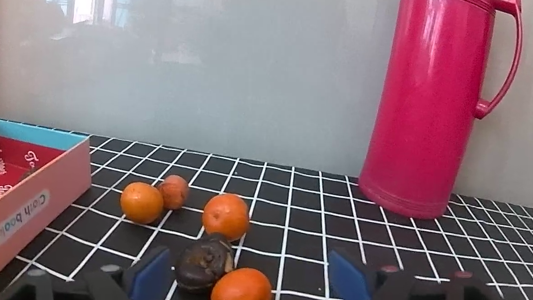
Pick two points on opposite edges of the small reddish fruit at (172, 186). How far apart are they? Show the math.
Physical size ≈ 3.5 cm
Endpoints: (168, 175), (181, 207)
Size in pixels = √((181 − 168)² + (207 − 175)²) = 35 px
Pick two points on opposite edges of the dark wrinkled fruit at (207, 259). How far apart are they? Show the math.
Physical size ≈ 5.0 cm
Endpoints: (178, 286), (228, 241)
Size in pixels = √((228 − 178)² + (286 − 241)²) = 67 px
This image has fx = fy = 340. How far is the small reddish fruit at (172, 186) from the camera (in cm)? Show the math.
Depth = focal length × physical size ÷ size in pixels = 340 × 3.5 ÷ 35 = 34.0 cm
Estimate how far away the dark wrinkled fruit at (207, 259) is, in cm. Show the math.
Depth = focal length × physical size ÷ size in pixels = 340 × 5.0 ÷ 67 = 25.4 cm
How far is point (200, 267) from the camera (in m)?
0.235
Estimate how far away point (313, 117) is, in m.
0.485
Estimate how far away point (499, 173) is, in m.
0.472
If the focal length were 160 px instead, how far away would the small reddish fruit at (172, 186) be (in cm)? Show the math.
Depth = focal length × physical size ÷ size in pixels = 160 × 3.5 ÷ 35 = 16.0 cm
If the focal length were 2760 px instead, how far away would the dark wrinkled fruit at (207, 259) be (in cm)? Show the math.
Depth = focal length × physical size ÷ size in pixels = 2760 × 5.0 ÷ 67 = 206.0 cm
